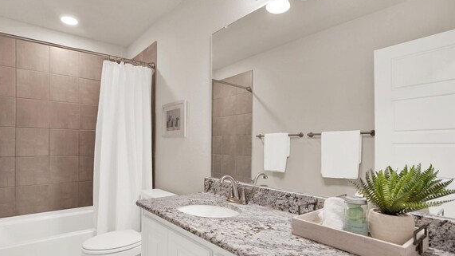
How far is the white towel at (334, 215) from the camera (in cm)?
96.0
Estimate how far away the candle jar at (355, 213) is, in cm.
86.1
